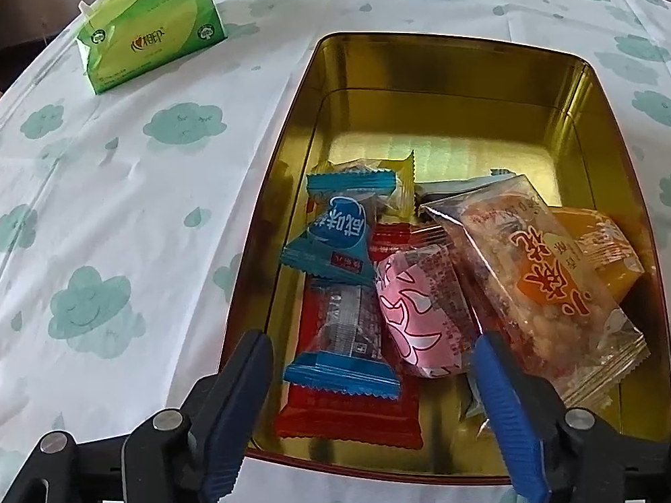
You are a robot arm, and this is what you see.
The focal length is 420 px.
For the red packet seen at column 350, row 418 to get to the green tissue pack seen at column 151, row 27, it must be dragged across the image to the left.
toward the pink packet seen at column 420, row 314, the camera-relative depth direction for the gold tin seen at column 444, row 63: closer
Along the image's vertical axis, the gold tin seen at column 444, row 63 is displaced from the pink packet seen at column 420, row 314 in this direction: up.
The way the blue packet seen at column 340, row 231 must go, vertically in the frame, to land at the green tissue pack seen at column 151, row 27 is up.
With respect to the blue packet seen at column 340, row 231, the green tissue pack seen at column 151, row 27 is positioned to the left in the frame.
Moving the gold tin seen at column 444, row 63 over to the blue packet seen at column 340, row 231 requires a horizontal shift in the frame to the left.
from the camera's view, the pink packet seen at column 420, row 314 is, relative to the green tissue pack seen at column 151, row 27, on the right.
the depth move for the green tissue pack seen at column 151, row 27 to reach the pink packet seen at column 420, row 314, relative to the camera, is closer
